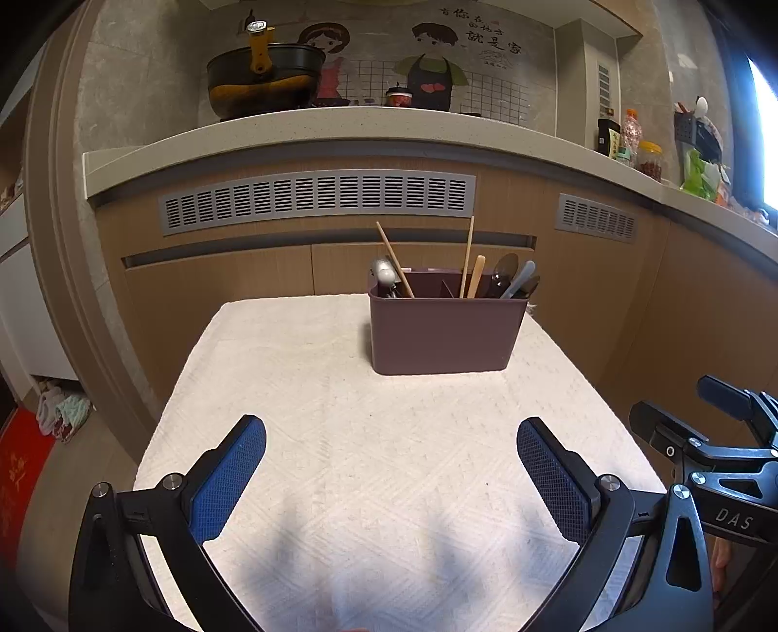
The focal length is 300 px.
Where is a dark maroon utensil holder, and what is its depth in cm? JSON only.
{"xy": [425, 334], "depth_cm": 33.0}
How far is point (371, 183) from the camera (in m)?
0.453
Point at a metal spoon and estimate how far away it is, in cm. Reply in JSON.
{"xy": [506, 268], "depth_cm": 36.4}
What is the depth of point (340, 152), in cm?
42.0
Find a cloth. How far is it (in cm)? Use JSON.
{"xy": [390, 505], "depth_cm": 21.7}
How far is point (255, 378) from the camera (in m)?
0.340
